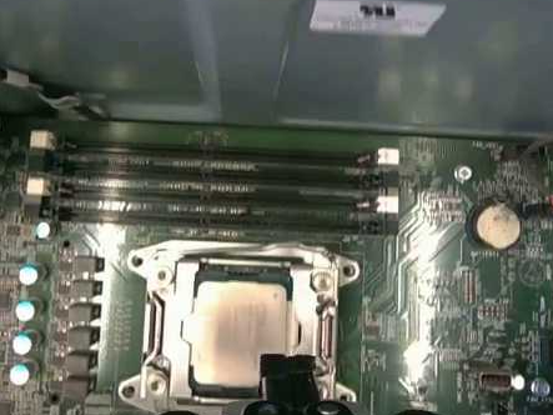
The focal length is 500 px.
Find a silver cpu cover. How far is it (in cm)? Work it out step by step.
Location: (229, 303)
Opposite edges: (144, 326), (338, 332)
Apparent span = √((338 − 144)² + (332 − 326)²) = 194 px
Actual span ≈ 8.3 cm
Depth = focal length × actual span ÷ apparent span = 500 × 8.3 ÷ 194 = 21.4 cm
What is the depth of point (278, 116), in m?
0.218
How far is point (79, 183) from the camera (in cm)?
21.9
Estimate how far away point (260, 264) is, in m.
0.216
